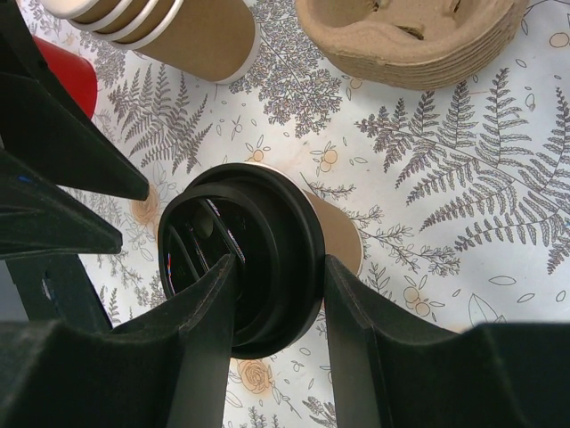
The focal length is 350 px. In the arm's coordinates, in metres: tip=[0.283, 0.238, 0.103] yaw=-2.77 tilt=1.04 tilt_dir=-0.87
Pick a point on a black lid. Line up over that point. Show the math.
Black lid: pixel (244, 209)
Where the gripper would land: (282, 262)
Gap right in the image ≈ -0.010 m
Gap up in the image ≈ 0.021 m
Image right, in the arm's axes = (cos(yaw), sin(yaw)) = (cos(-2.77), sin(-2.77)) = (-0.932, -0.363)
Image up, in the arm's axes = (-sin(yaw), cos(yaw)) = (0.363, -0.932)
Move = gap right · image right + gap up · image up = -0.010 · (-0.932, -0.363) + 0.021 · (0.363, -0.932) = (0.017, -0.016) m
Target = tip + move = (0.283, 0.238) + (0.017, -0.016) = (0.300, 0.222) m
Distance to move = √(0.017² + (-0.016)²) = 0.023 m
Lined up to begin with (within 0.02 m)? 0.023 ≥ 0.02, so no
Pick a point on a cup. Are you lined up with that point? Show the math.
Cup: pixel (205, 37)
Where the gripper would land: (282, 262)
Gap right in the image ≈ -0.082 m
Gap up in the image ≈ 0.147 m
Image right, in the arm's axes = (cos(yaw), sin(yaw)) = (cos(-2.77), sin(-2.77)) = (-0.932, -0.363)
Image up, in the arm's axes = (-sin(yaw), cos(yaw)) = (0.363, -0.932)
Move = gap right · image right + gap up · image up = -0.082 · (-0.932, -0.363) + 0.147 · (0.363, -0.932) = (0.130, -0.107) m
Target = tip + move = (0.283, 0.238) + (0.130, -0.107) = (0.413, 0.131) m
Distance to move = √(0.130² + (-0.107)²) = 0.168 m
Lined up (within 0.02 m)? 0.168 ≥ 0.02, so no
